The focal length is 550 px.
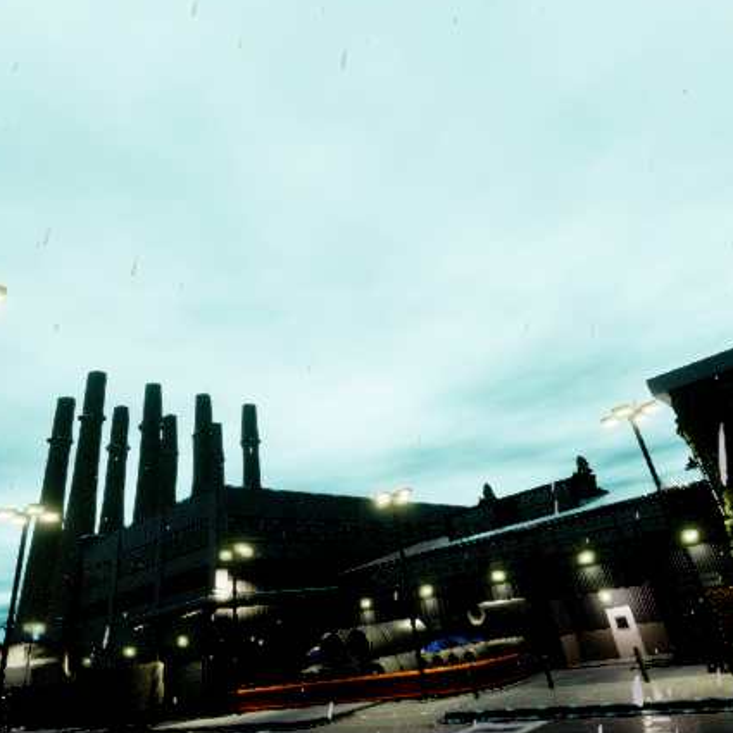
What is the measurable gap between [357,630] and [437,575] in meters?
7.72

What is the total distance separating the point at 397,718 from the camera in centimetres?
2614

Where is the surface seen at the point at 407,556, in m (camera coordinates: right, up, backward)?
(3.08, -13.95, -42.77)

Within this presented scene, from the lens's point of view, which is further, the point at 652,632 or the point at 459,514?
the point at 459,514

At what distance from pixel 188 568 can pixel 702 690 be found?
120 feet

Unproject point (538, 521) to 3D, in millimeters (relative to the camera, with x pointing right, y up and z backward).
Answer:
(11112, -9858, -36798)

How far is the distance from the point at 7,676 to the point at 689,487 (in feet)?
256

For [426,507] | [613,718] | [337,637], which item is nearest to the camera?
[613,718]

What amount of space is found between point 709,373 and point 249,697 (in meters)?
34.0

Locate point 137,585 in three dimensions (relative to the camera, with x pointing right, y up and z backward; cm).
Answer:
(-1989, -1877, -5002)

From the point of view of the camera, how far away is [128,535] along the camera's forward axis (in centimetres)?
5320

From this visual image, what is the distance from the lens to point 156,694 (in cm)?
3948

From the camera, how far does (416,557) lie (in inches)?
1660

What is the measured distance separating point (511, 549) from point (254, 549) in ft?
66.6

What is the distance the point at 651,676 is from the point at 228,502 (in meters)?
31.0

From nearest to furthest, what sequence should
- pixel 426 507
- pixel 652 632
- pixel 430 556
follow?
pixel 652 632 → pixel 430 556 → pixel 426 507

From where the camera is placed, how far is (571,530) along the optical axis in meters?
35.0

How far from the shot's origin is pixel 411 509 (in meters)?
61.7

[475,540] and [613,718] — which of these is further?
[475,540]

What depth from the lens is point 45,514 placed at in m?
25.6

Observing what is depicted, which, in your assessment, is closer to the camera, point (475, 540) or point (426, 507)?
point (475, 540)

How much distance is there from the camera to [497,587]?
37395mm

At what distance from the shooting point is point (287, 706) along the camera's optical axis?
3563 centimetres
